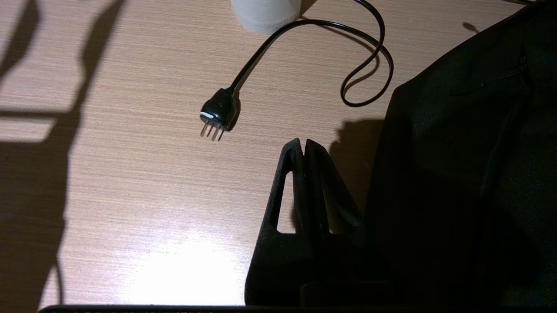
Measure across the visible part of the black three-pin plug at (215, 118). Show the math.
Physical size ≈ 5.2 cm
Edge pixels: (207, 136), (230, 91)
Size in pixels = √((230 - 207)² + (136 - 91)²) = 51 px
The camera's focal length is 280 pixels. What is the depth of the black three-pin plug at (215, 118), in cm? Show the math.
Depth = focal length · physical size / size in pixels = 280 · 5.2 / 51 = 28.5 cm
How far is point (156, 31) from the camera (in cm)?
31.0
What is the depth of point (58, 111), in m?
0.288
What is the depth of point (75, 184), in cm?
27.2
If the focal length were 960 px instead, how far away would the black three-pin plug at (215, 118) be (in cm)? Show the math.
Depth = focal length · physical size / size in pixels = 960 · 5.2 / 51 = 97.9 cm
